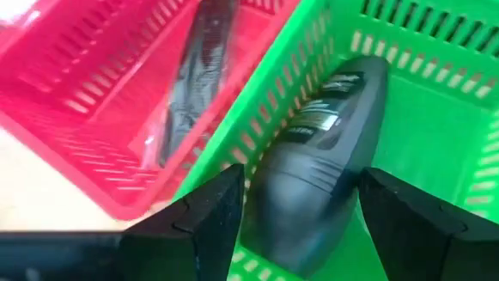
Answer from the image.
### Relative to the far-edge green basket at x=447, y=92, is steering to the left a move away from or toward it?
away from

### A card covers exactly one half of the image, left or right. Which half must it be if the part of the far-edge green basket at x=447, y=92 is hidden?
right

